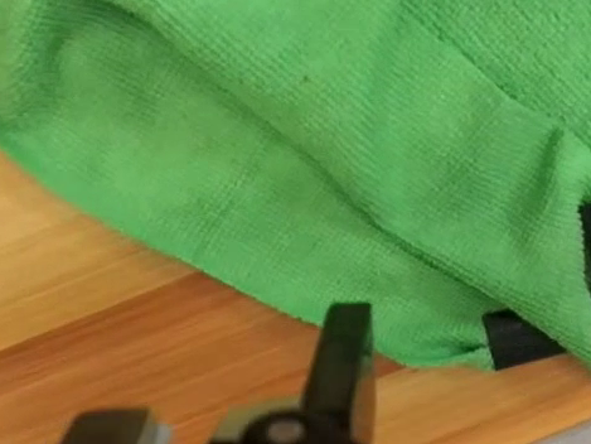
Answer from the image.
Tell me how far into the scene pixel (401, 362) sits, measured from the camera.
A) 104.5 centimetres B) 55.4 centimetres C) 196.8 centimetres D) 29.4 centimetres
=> D
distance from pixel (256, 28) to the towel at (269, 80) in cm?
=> 1.4 centimetres
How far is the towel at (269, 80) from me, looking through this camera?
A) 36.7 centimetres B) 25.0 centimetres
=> B
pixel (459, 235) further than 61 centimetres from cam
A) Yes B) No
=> B
